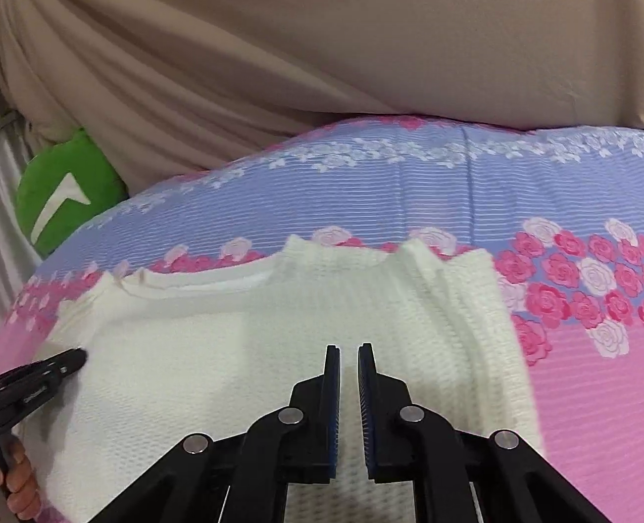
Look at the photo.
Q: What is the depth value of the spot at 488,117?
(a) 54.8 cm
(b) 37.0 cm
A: b
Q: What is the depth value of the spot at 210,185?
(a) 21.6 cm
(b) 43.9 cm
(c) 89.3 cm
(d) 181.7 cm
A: b
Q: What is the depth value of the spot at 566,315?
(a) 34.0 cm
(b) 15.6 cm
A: b
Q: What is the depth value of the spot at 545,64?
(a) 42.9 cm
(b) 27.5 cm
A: b
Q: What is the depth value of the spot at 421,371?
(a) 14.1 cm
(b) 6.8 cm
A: a
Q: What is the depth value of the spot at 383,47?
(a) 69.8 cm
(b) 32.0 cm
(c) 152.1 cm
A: b
